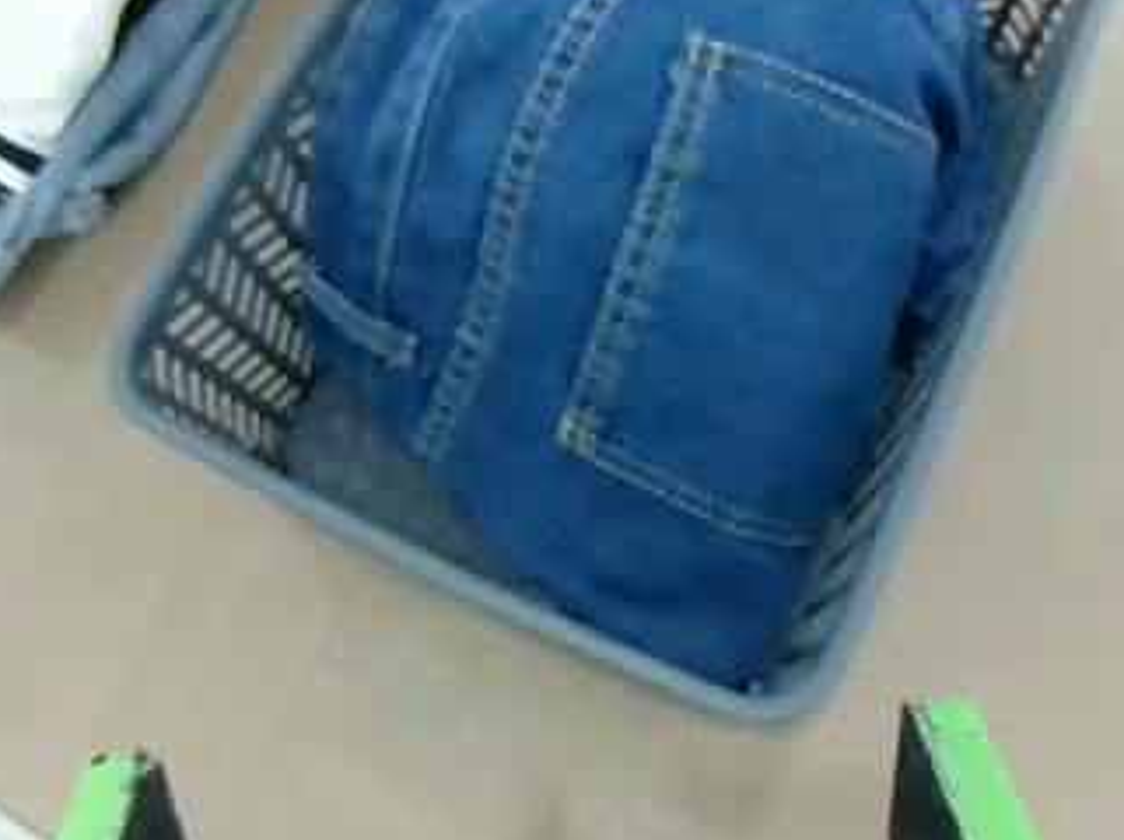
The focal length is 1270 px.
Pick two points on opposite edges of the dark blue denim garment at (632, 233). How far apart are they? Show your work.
Actual span ≈ 19.2 cm
Opposite edges: (332, 87), (895, 361)
Apparent span = √((895 - 332)² + (361 - 87)²) = 626 px
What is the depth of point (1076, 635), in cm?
43.1
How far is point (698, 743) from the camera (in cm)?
43.3
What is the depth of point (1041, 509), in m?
0.445
